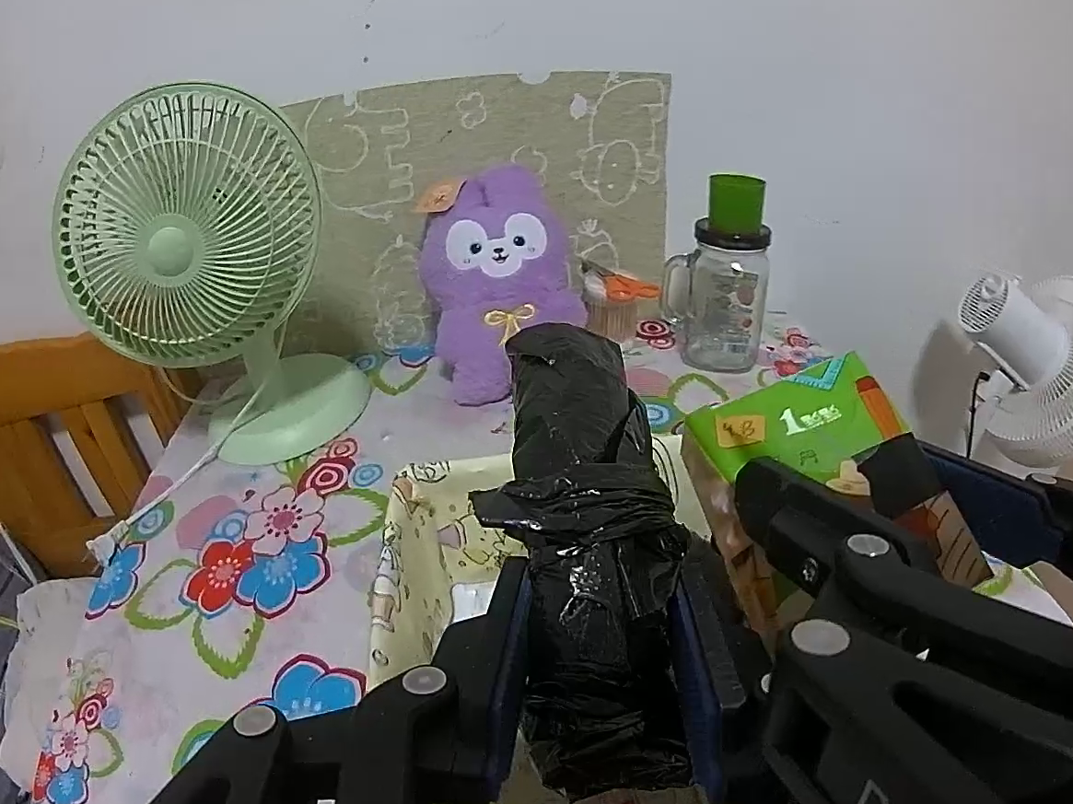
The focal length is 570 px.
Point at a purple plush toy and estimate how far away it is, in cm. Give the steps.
Pixel: (495, 256)
Opposite edges: (434, 299), (566, 265)
Apparent size = √((566 − 434)² + (299 − 265)²) = 136 px
True size ≈ 12.2 cm
Depth = focal length × true size / apparent size = 570 × 12.2 / 136 = 51.1 cm
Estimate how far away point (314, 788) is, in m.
0.062
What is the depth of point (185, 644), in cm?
27.8
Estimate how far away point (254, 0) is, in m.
0.348
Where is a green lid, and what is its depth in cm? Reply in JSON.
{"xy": [735, 198], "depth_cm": 45.6}
